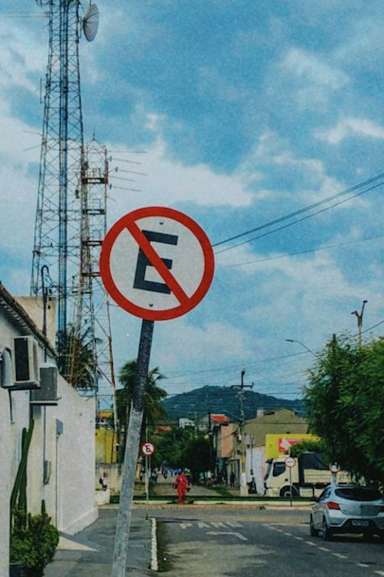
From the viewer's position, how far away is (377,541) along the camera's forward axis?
29.8m

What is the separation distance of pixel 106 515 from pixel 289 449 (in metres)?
18.1

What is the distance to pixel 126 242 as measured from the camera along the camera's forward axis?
16.2ft

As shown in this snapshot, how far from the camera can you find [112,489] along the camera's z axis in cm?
7093

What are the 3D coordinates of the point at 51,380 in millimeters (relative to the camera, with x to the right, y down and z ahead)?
(-2494, 1632, 18805)

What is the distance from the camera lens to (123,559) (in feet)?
14.9

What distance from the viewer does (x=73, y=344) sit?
43892 mm

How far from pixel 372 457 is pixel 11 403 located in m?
16.2

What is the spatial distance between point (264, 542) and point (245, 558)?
4.89 metres

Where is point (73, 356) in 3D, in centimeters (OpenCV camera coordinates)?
(-480, 276, 4296)

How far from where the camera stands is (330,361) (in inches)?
1396

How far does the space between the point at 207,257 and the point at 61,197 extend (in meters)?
34.5

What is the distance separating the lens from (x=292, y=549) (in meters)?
24.7

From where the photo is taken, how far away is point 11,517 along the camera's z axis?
52.0 ft

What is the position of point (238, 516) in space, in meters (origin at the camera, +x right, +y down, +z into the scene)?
(1.94, 9.55, 44.33)

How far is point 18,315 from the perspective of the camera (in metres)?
16.7

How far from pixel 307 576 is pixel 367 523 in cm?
1099
